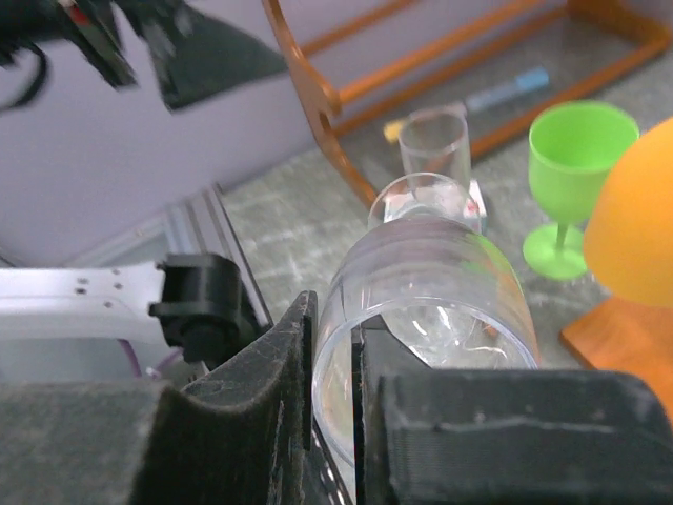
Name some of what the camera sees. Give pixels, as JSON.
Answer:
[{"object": "wine glass", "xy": [428, 279]}]

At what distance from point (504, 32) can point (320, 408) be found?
750 mm

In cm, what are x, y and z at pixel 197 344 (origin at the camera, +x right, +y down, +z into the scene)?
(-12.4, 8.2, 41.4)

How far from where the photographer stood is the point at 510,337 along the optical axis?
122 millimetres

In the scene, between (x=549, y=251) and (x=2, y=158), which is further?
(x=2, y=158)

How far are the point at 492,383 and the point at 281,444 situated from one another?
0.049 m

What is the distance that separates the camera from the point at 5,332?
39.3 cm

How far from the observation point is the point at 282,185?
0.678 meters

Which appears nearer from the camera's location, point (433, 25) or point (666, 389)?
point (666, 389)

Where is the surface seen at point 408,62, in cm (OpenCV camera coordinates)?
(8.0, -21.0, 50.1)

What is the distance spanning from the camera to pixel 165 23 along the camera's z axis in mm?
270

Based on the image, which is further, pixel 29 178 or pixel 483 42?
pixel 483 42

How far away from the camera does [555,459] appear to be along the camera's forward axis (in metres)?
0.030

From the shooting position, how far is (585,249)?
0.284 m

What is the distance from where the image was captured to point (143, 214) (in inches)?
27.46

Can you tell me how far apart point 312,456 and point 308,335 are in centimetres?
36.4

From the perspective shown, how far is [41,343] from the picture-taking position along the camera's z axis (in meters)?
0.618
